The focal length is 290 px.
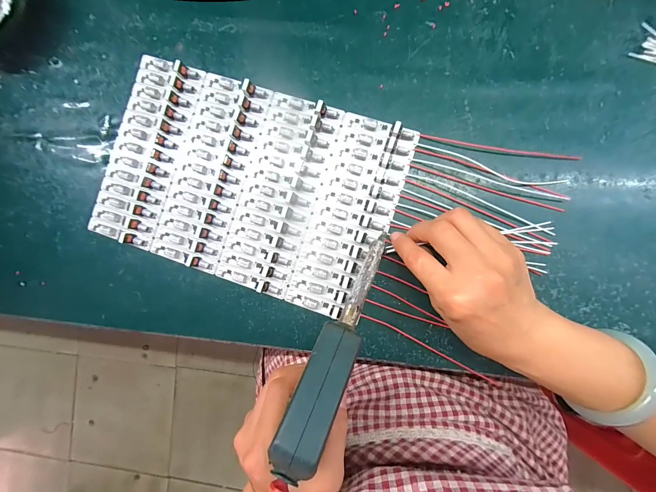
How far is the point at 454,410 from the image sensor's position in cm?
29.3

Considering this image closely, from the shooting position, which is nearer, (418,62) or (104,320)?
(418,62)

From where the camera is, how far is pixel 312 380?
0.173m

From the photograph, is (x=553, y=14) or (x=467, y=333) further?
(x=553, y=14)

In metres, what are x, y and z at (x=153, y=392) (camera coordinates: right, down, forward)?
(-0.629, 0.527, 1.057)

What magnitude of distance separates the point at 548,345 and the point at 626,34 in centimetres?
28.2

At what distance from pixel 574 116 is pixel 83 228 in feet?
1.612

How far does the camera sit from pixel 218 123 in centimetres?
29.1

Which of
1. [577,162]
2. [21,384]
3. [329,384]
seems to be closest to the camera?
[329,384]

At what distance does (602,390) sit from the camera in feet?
0.672

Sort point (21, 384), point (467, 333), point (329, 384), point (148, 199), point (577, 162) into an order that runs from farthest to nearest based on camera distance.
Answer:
point (21, 384), point (148, 199), point (577, 162), point (467, 333), point (329, 384)

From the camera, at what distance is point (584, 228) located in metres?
0.258

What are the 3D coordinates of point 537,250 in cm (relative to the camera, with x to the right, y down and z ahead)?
(18.8, 0.4, 26.3)

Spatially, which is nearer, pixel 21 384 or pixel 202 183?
pixel 202 183

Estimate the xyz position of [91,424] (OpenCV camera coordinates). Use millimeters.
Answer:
(-884, 666, 1095)

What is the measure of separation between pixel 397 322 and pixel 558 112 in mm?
239

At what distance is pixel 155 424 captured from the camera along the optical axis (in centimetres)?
105.7

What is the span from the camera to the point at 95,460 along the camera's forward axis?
3.601 ft

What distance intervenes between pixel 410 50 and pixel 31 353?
1533mm

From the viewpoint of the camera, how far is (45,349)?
1055 millimetres

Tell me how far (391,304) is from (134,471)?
4.415 ft

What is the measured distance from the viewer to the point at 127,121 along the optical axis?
0.995 ft

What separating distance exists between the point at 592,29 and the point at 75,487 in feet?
6.022
